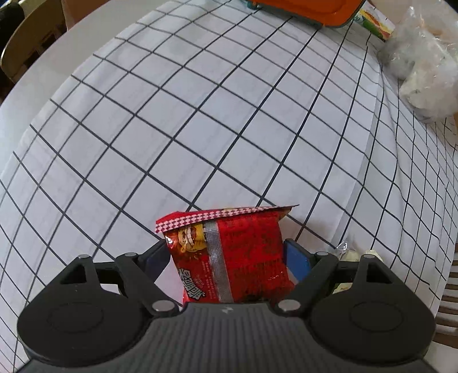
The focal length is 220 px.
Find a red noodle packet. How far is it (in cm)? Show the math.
Pixel: (235, 258)
Endpoints: (172, 259), (283, 252)
Size in the image = √((283 - 172)² + (259 - 252)²) = 111 px
Physical size ≈ 6.9 cm
Distance = focal length × physical size / size in the image = 220 × 6.9 / 111 = 13.7 cm
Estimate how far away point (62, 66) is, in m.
0.170
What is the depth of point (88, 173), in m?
0.159
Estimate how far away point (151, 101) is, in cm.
18.0
